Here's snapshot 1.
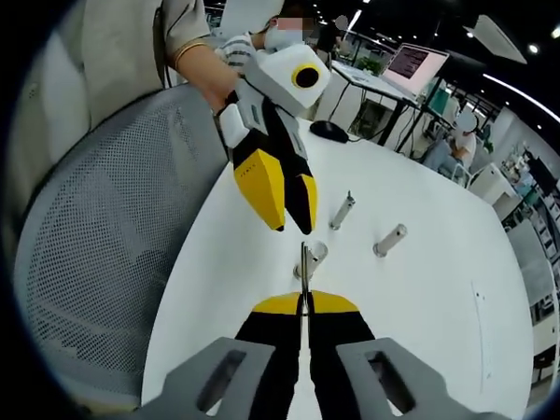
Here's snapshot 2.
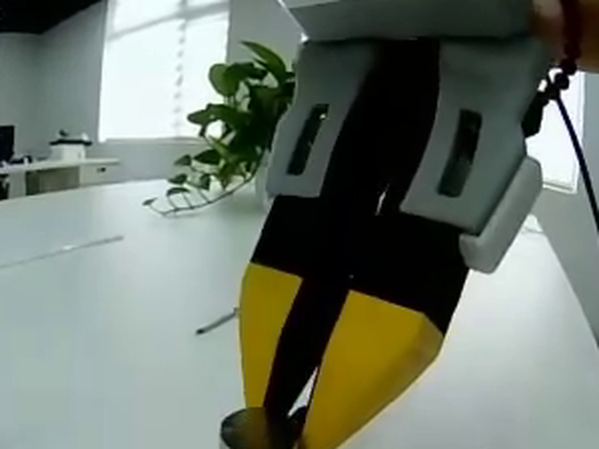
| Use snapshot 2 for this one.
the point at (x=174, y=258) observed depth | 459 mm. |
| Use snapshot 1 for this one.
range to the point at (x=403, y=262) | 277 mm. |
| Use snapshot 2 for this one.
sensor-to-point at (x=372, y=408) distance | 95 mm. |
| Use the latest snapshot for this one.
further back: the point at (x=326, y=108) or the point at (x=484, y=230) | The point at (x=326, y=108). |
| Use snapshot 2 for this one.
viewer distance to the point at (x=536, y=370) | 269 mm. |
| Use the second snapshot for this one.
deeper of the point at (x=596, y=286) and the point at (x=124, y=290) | The point at (x=596, y=286). |
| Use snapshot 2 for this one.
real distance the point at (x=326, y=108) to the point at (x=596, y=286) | 2400 mm. |
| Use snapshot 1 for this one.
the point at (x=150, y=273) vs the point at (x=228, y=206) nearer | The point at (x=150, y=273). |
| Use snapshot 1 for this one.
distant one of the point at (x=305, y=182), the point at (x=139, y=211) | The point at (x=139, y=211). |
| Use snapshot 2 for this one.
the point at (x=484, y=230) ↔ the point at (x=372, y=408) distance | 52 mm. |
